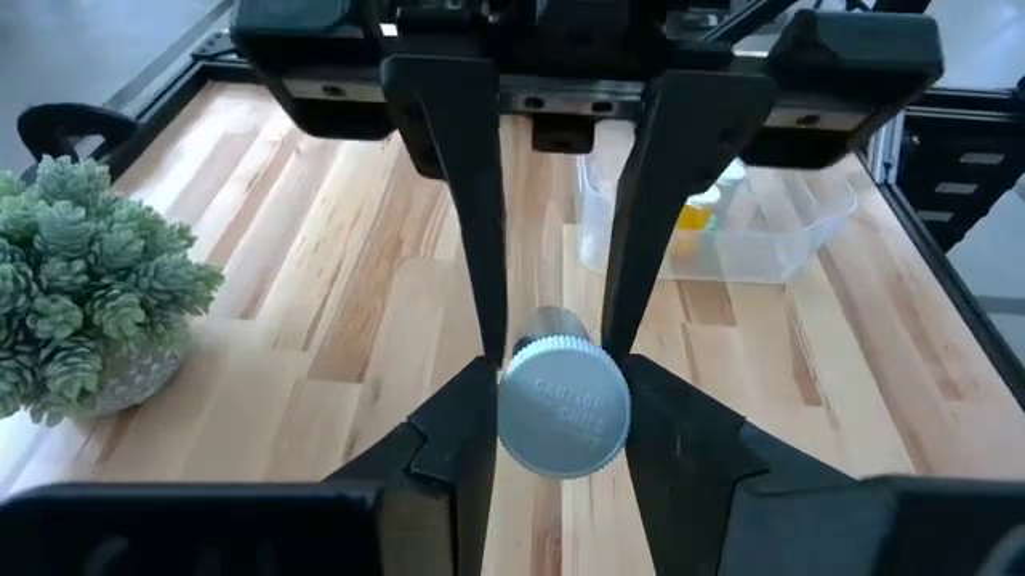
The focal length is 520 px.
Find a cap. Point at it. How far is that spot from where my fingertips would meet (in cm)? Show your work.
Where the fingertips would meet: pixel (564, 383), depth ~ 11.0 cm
Cap: pixel (564, 392), depth ~ 9.6 cm
Ahead = object depth - fingertip depth = 9.6 - 11.0 = -1.4 cm
Right of the fingertips ~ -0.1 cm
Down from the fingertips ~ 0.0 cm
Distance = sqrt(ahead**2 + right**2 + down**2) = sqrt((-1.4)**2 + (-0.1)**2 + 0.0**2) = 1.4 cm
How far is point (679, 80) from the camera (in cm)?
13.6
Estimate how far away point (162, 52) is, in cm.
237.1
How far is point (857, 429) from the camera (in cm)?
33.7
